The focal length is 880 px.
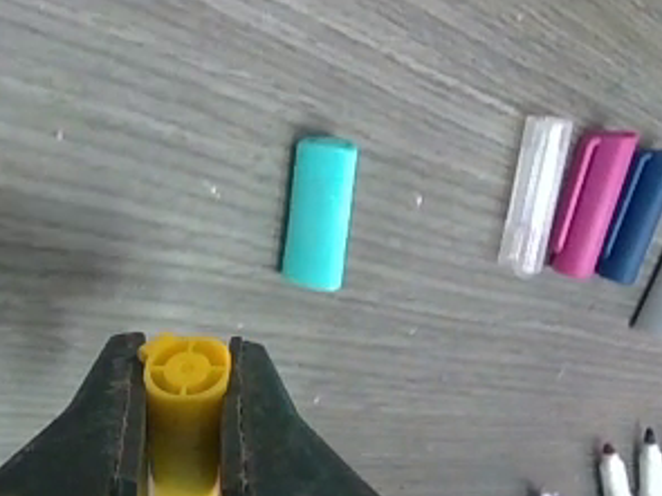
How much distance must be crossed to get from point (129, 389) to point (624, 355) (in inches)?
9.26

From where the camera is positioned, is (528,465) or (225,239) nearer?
(225,239)

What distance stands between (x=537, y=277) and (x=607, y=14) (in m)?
0.073

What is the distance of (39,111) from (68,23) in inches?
0.59

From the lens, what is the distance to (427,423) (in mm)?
247

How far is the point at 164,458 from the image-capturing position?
0.408 feet

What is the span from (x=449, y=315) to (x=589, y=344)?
0.077 metres

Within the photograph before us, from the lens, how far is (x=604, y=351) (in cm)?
30.3

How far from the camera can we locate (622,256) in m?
0.274

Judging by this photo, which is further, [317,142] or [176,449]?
[317,142]

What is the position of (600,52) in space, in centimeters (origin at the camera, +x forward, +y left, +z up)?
(24.6, -7.0, 5.2)

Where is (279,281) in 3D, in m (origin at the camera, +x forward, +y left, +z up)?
(0.190, 0.012, -0.007)

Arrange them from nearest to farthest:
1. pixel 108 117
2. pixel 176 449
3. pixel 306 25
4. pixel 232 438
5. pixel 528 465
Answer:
pixel 232 438 → pixel 176 449 → pixel 108 117 → pixel 306 25 → pixel 528 465

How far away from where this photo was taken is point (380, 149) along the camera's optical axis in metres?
0.199

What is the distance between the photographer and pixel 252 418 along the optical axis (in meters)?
0.105

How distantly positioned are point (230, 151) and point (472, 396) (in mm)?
121

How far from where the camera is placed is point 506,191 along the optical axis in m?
0.237

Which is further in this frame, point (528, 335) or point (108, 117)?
point (528, 335)

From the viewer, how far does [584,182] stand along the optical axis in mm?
253

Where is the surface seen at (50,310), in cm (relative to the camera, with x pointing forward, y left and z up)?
(15.3, 5.0, -1.1)

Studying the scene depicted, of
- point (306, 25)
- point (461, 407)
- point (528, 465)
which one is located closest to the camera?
point (306, 25)

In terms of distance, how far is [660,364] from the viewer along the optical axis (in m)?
0.335

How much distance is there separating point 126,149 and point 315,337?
0.232ft
